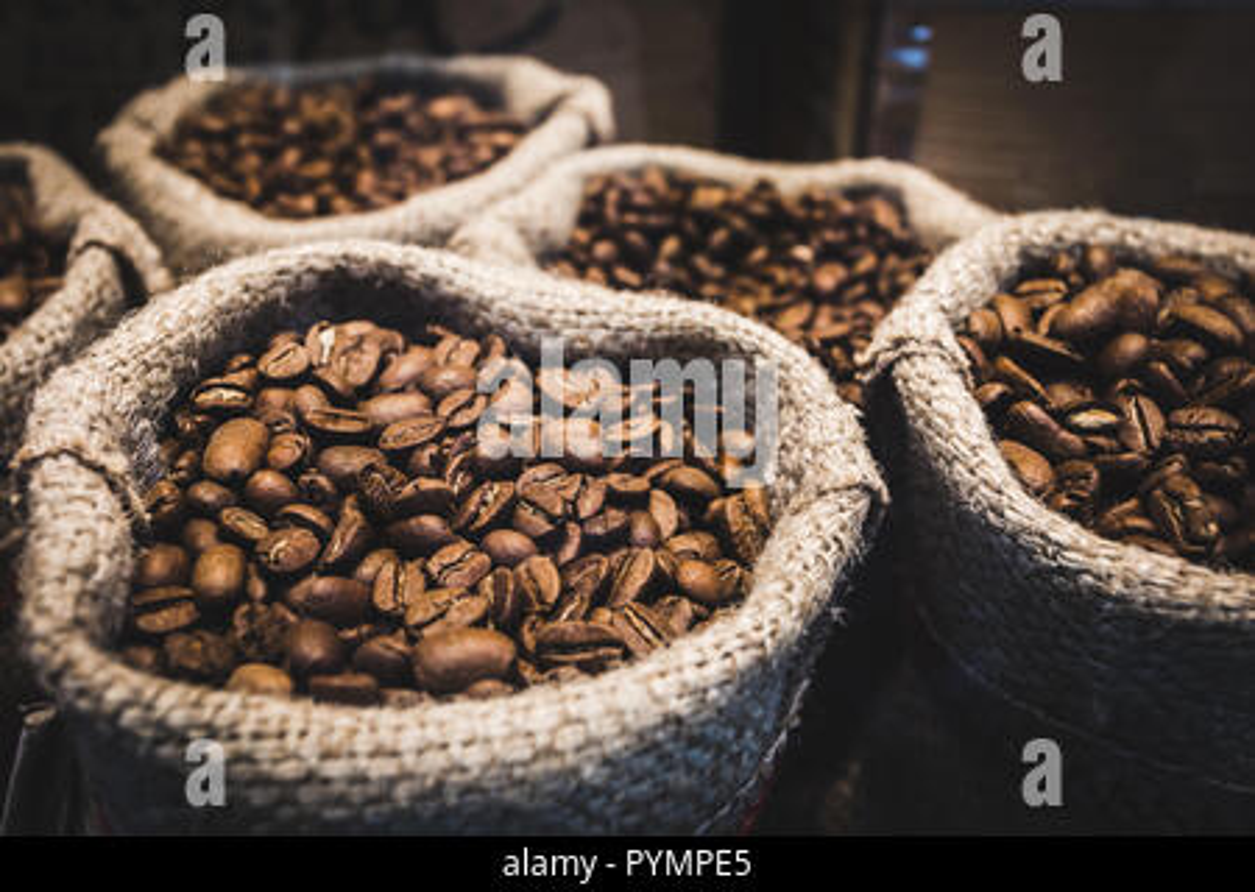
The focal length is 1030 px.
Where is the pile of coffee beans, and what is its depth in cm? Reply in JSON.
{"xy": [430, 522], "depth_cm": 14.6}
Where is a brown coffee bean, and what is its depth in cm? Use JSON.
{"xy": [461, 659], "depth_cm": 12.9}
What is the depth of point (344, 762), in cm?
11.3
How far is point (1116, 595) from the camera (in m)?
0.133
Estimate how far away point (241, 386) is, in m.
0.163
